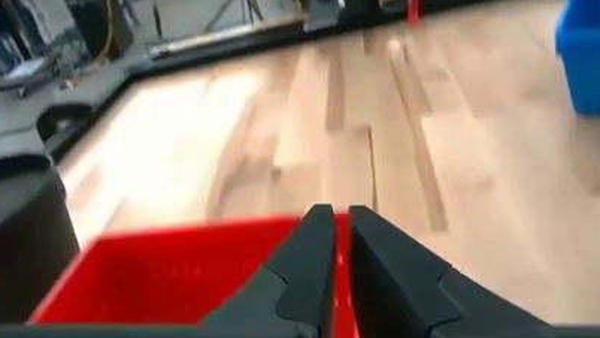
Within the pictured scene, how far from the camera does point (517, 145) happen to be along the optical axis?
0.363m

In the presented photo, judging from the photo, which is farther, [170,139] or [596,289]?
[170,139]

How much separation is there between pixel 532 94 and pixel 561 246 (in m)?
0.185

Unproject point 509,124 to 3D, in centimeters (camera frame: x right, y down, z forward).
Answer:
(16.9, -3.6, 38.8)

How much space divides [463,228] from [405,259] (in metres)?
0.246

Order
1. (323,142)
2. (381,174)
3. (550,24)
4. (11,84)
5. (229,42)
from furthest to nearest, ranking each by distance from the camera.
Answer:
(11,84)
(229,42)
(550,24)
(323,142)
(381,174)

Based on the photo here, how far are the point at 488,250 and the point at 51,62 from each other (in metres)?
4.953

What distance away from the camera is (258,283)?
7.0cm

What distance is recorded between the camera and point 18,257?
27.0cm

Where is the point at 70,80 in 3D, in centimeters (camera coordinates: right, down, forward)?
(-204.9, -79.4, 425.5)

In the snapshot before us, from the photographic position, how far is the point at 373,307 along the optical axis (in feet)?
0.267

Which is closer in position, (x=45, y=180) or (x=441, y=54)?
(x=45, y=180)

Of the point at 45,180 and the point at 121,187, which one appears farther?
the point at 121,187

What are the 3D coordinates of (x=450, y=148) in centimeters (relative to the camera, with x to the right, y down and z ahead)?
(11.8, -1.6, 38.2)

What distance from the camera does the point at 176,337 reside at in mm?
36

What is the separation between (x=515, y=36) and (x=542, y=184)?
0.271 meters

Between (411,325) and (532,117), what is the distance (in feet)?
1.221

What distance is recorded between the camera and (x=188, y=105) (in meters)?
0.614

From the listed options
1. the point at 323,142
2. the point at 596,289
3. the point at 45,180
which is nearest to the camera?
the point at 596,289

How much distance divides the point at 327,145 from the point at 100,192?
0.229 metres

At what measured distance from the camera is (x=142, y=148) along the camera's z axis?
21.15 inches

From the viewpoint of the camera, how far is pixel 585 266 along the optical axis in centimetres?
25.9

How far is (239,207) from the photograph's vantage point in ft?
1.290
